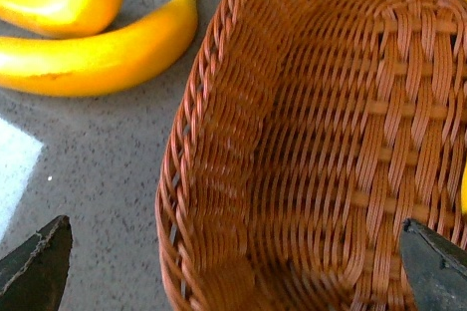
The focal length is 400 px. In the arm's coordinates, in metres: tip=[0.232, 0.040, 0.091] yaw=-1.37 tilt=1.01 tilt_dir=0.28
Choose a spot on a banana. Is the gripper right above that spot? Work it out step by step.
Banana: at (100, 65)
Spot straight below the gripper: (244, 289)
Gap right in the picture ≈ -0.089 m
Gap up in the picture ≈ 0.139 m
Picture right, in the arm's axes = (cos(yaw), sin(yaw)) = (cos(-1.37), sin(-1.37)) = (0.199, -0.980)
Picture up, in the arm's axes = (-sin(yaw), cos(yaw)) = (0.980, 0.199)
Move = gap right * picture right + gap up * picture up = -0.089 * (0.199, -0.980) + 0.139 * (0.980, 0.199) = (0.119, 0.115) m
Target = tip + move = (0.232, 0.040) + (0.119, 0.115) = (0.351, 0.155) m
Length of the move = sqrt(0.119^2 + 0.115^2) = 0.165 m
Lined up (within 0.02 m)? 0.165 >= 0.02, so no
